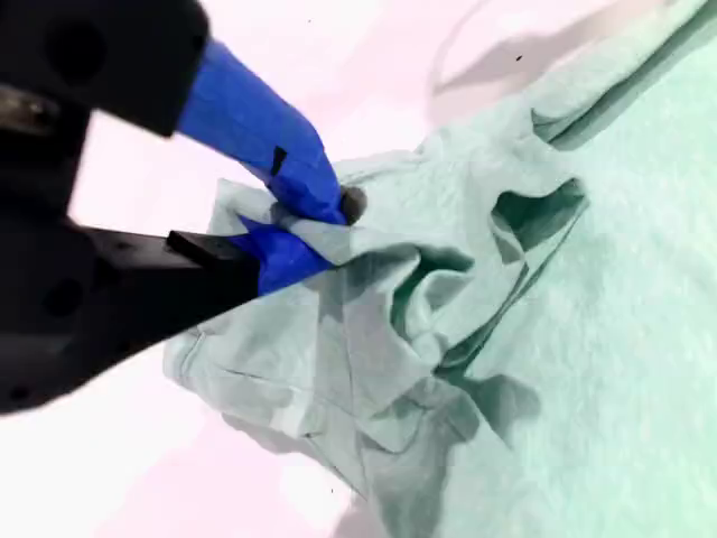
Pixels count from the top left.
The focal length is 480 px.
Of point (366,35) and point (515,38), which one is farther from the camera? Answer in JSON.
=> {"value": "point (366,35)"}
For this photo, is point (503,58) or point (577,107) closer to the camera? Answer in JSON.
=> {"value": "point (577,107)"}
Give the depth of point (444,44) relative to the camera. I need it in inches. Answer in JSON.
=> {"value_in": 8.2}
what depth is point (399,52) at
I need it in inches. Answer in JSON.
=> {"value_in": 8.7}
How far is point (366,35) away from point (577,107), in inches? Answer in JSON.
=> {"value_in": 5.1}
